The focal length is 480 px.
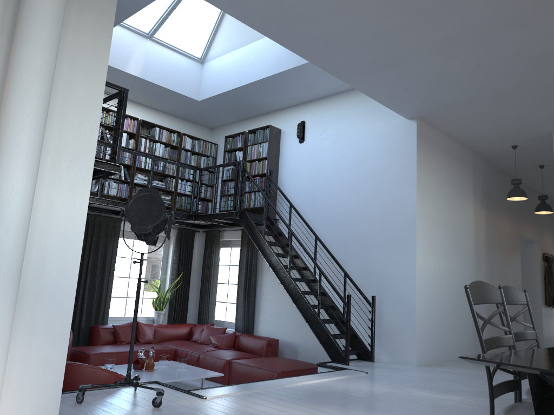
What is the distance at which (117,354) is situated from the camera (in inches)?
271

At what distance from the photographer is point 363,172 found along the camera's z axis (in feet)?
23.4

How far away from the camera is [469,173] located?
25.9 feet

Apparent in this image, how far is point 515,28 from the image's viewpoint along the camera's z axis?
14.3ft

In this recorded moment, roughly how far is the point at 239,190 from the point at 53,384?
490 cm

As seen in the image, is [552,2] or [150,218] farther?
[552,2]

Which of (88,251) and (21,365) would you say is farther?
(88,251)

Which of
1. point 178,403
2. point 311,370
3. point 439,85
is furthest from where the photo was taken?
point 311,370

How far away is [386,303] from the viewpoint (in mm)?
6481

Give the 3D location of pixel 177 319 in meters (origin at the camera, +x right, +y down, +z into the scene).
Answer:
(-1.83, 2.41, 8.79)

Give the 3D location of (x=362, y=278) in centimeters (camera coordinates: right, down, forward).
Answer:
(122, 128, 681)

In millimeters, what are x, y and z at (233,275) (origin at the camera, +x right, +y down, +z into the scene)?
(-808, 1617, 8896)

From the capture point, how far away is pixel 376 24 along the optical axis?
4.44 meters

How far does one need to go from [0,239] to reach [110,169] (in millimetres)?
2433

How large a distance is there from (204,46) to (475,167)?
508 centimetres

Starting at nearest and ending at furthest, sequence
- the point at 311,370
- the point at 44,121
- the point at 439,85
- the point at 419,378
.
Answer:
the point at 44,121 → the point at 419,378 → the point at 439,85 → the point at 311,370

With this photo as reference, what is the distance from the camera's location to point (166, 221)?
12.5ft

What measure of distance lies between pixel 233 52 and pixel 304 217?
9.86 feet

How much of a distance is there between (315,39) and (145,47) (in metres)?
3.99

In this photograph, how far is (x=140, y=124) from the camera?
27.7 ft

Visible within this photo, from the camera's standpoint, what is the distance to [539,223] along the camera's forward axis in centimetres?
1054

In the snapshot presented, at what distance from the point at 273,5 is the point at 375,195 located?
351 cm

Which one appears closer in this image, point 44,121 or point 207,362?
point 44,121
